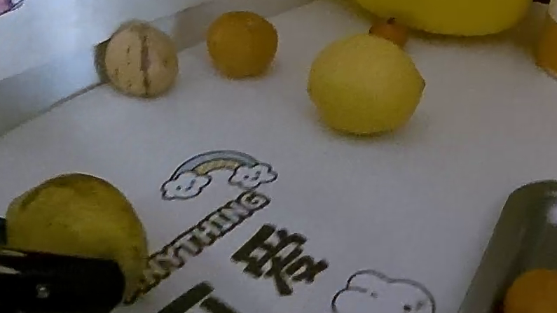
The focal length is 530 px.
For grasp planning, which is the physically smaller object: the small orange seen at (539, 304) or the small round yellow fruit seen at (364, 82)?
the small orange
Identify the direction, left or right, in which the small orange seen at (539, 304) must move to be horizontally centred in the picture.
left
In terms of the image's left and right, which way does the lemon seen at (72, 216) go to reach the small orange seen at (539, 304)?
right
In this image, would the small round yellow fruit seen at (364, 82) be right or left of the small orange seen at (539, 304)?
left
